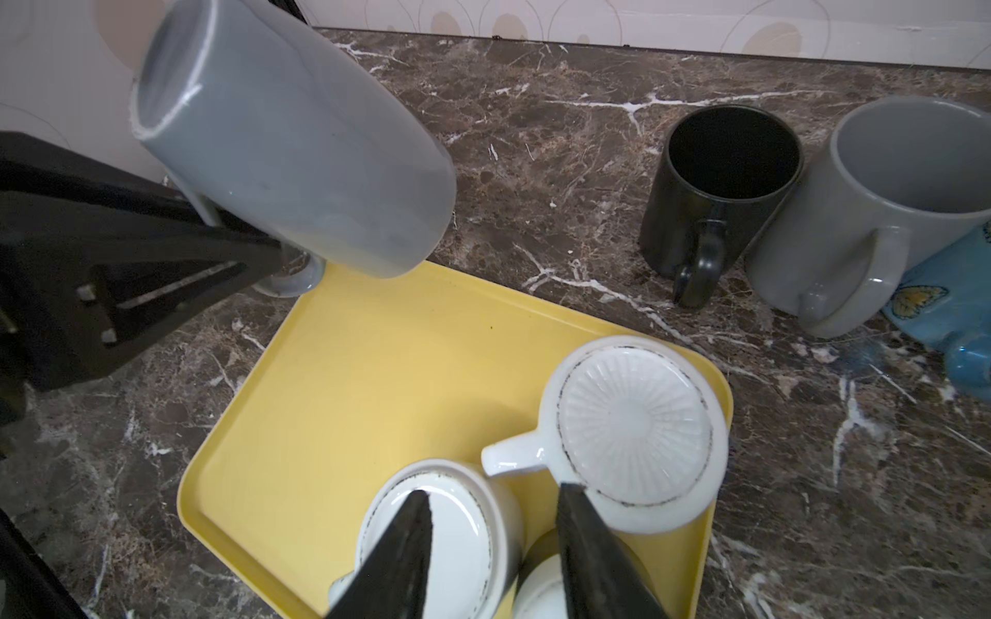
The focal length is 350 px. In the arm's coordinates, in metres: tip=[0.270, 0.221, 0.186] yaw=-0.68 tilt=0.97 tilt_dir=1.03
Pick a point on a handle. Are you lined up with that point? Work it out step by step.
Handle: pixel (517, 454)
Spot straight below the gripper: (541, 503)
Offset right in the image ~ -0.005 m
Offset up in the image ~ 0.022 m
Image right, in the arm's axes = (cos(yaw), sin(yaw)) = (cos(-0.68), sin(-0.68)) = (0.778, -0.629)
Image up, in the arm's axes = (-sin(yaw), cos(yaw)) = (0.629, 0.778)
Move = offset right * image right + offset up * image up = -0.005 * (0.778, -0.629) + 0.022 * (0.629, 0.778) = (0.010, 0.020) m
Goal = tip + move = (0.270, 0.221) + (0.010, 0.020) = (0.280, 0.241) m
Length of the move = sqrt(0.010**2 + 0.020**2) = 0.022 m
Lined up (within 0.02 m)? 0.022 >= 0.02, so no
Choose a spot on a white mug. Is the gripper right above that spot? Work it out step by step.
White mug: pixel (627, 435)
Spot straight below the gripper: (541, 503)
Offset right in the image ~ 0.052 m
Offset up in the image ~ 0.028 m
Image right, in the arm's axes = (cos(yaw), sin(yaw)) = (cos(-0.68), sin(-0.68)) = (0.778, -0.629)
Image up, in the arm's axes = (-sin(yaw), cos(yaw)) = (0.629, 0.778)
Move = offset right * image right + offset up * image up = 0.052 * (0.778, -0.629) + 0.028 * (0.629, 0.778) = (0.058, -0.011) m
Goal = tip + move = (0.270, 0.221) + (0.058, -0.011) = (0.328, 0.210) m
Length of the move = sqrt(0.058**2 + (-0.011)**2) = 0.059 m
Lined up (within 0.02 m)? 0.059 >= 0.02, so no
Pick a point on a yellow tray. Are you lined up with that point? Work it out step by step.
Yellow tray: pixel (404, 370)
Spot straight below the gripper: (541, 503)
Offset right in the image ~ -0.113 m
Offset up in the image ~ 0.099 m
Image right, in the arm's axes = (cos(yaw), sin(yaw)) = (cos(-0.68), sin(-0.68)) = (0.778, -0.629)
Image up, in the arm's axes = (-sin(yaw), cos(yaw)) = (0.629, 0.778)
Move = offset right * image right + offset up * image up = -0.113 * (0.778, -0.629) + 0.099 * (0.629, 0.778) = (-0.026, 0.148) m
Goal = tip + move = (0.270, 0.221) + (-0.026, 0.148) = (0.244, 0.369) m
Length of the move = sqrt((-0.026)**2 + 0.148**2) = 0.150 m
Lined up (within 0.02 m)? 0.150 >= 0.02, so no
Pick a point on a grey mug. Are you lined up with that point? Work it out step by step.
Grey mug: pixel (848, 230)
Spot straight below the gripper: (541, 503)
Offset right in the image ~ 0.186 m
Offset up in the image ~ 0.123 m
Image right, in the arm's axes = (cos(yaw), sin(yaw)) = (cos(-0.68), sin(-0.68)) = (0.778, -0.629)
Image up, in the arm's axes = (-sin(yaw), cos(yaw)) = (0.629, 0.778)
Move = offset right * image right + offset up * image up = 0.186 * (0.778, -0.629) + 0.123 * (0.629, 0.778) = (0.222, -0.021) m
Goal = tip + move = (0.270, 0.221) + (0.222, -0.021) = (0.492, 0.200) m
Length of the move = sqrt(0.222**2 + (-0.021)**2) = 0.223 m
Lined up (within 0.02 m)? 0.223 >= 0.02, so no
